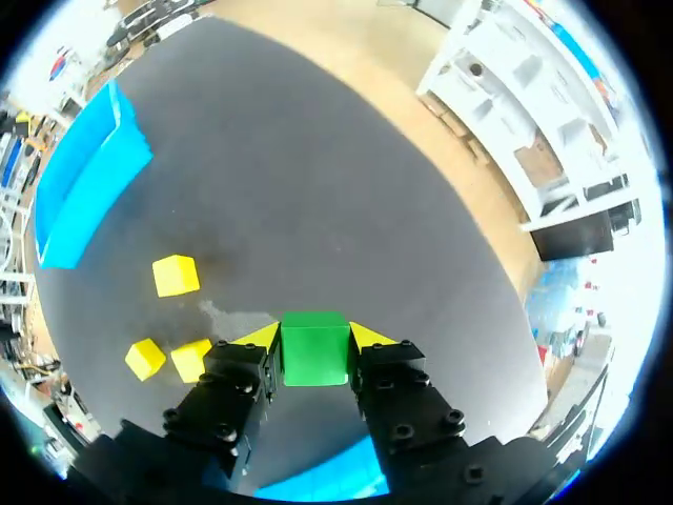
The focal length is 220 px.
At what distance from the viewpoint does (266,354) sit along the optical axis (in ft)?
0.257

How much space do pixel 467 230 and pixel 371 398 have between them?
0.197 metres

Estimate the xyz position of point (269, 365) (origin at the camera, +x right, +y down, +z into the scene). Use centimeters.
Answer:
(-2.2, 4.8, 7.9)

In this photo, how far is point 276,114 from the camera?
19.9 cm

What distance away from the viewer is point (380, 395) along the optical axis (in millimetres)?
60

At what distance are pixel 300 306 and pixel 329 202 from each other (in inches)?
3.62

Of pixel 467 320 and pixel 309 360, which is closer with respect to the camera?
pixel 309 360

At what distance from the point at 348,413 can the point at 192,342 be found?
16.4cm

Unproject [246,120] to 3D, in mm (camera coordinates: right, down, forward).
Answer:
(-81, -132, 197)

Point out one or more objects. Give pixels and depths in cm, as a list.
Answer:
- green cube (314, 347): 9.5 cm
- yellow cubes (176, 277): 15.0 cm

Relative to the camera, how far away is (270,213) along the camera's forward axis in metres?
0.188

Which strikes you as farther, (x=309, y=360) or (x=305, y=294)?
(x=305, y=294)

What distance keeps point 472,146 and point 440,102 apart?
0.329m

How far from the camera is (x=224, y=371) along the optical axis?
0.067 m

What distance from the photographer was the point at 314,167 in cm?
19.4

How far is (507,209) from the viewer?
3.247ft

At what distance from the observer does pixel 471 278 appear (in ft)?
0.615

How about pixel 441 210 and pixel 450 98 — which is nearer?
pixel 441 210
